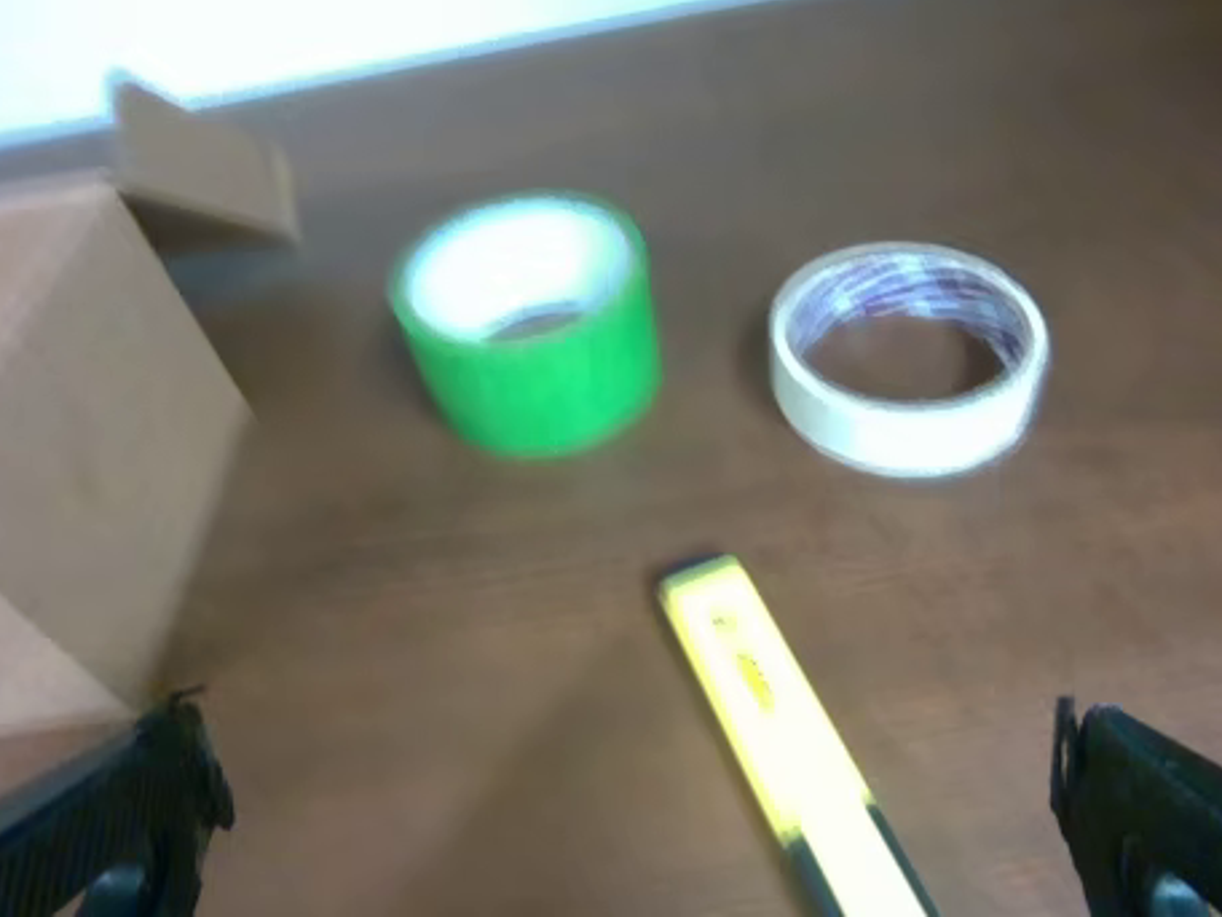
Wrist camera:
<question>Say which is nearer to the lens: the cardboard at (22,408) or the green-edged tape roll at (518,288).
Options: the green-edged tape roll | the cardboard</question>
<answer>the cardboard</answer>
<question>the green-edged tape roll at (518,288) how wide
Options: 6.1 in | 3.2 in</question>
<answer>3.2 in</answer>
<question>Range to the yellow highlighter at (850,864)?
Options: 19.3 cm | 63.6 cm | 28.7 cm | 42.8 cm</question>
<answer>19.3 cm</answer>
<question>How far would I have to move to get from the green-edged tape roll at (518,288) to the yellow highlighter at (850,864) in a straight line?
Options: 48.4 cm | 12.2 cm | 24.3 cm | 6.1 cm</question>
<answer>24.3 cm</answer>
